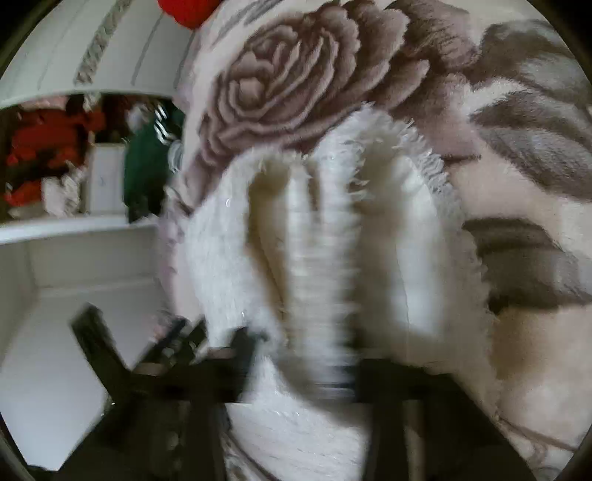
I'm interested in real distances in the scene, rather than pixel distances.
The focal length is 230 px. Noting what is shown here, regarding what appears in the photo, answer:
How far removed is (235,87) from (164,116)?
39.6cm

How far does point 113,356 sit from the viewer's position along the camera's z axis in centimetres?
12.8

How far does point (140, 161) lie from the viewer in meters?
0.544

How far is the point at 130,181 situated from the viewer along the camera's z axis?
0.568m

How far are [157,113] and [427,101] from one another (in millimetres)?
767

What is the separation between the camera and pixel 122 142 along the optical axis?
41.93 inches

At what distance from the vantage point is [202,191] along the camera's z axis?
0.380 meters

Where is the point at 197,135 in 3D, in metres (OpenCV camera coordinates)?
(-0.207, -0.244, 0.407)

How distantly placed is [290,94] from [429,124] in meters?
0.167

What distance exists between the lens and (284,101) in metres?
0.233

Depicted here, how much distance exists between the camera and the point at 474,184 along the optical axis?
119mm

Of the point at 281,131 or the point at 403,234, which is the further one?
the point at 281,131

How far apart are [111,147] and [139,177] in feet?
2.942

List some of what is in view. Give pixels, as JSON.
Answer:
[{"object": "white fuzzy garment", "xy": [307, 229]}]

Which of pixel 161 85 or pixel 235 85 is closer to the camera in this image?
pixel 235 85

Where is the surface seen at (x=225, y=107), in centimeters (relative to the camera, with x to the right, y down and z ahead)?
(-12.2, -25.2, 33.0)

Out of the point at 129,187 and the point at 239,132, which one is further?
the point at 129,187

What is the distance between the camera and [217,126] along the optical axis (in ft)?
1.133
